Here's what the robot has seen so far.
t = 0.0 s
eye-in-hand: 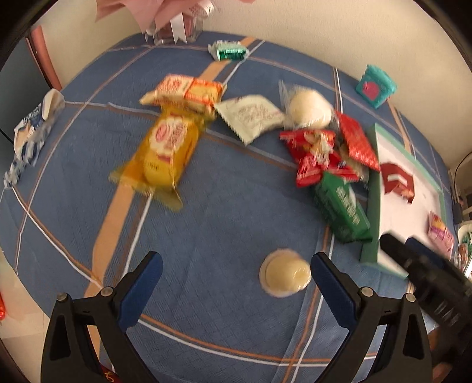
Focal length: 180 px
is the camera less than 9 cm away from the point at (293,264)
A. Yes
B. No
B
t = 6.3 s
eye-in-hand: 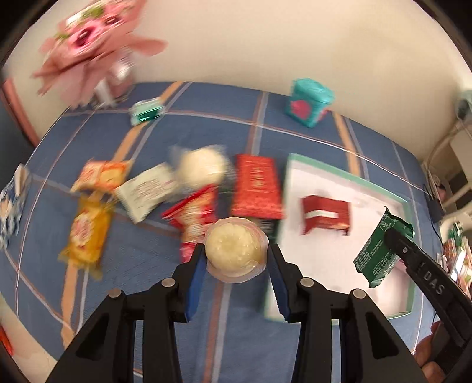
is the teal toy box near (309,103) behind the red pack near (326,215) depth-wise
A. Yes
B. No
A
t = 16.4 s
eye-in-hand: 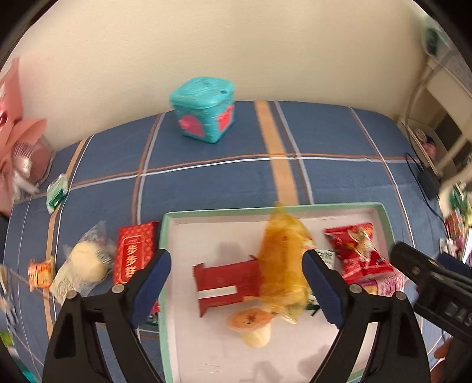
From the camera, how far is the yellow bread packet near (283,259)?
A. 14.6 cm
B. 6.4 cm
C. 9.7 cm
A
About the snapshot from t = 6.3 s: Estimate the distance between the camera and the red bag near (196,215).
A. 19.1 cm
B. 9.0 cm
A
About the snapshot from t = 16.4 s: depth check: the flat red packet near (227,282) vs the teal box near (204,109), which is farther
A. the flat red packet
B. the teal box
B
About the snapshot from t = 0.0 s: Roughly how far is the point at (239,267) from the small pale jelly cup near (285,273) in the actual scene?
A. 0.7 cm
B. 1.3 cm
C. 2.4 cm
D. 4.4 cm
D
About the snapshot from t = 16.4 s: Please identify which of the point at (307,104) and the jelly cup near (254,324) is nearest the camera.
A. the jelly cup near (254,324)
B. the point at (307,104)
A
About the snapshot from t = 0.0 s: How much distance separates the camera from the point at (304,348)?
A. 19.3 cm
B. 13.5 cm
B
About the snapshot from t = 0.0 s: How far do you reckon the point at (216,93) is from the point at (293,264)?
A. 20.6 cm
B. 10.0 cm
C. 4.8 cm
A
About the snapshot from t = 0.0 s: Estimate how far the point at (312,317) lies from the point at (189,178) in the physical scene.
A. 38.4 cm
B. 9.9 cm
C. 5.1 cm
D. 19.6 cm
D
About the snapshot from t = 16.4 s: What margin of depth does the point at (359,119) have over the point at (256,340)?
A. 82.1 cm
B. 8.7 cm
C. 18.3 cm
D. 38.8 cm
C
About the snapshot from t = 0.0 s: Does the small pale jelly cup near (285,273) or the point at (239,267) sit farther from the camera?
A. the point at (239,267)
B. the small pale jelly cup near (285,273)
A
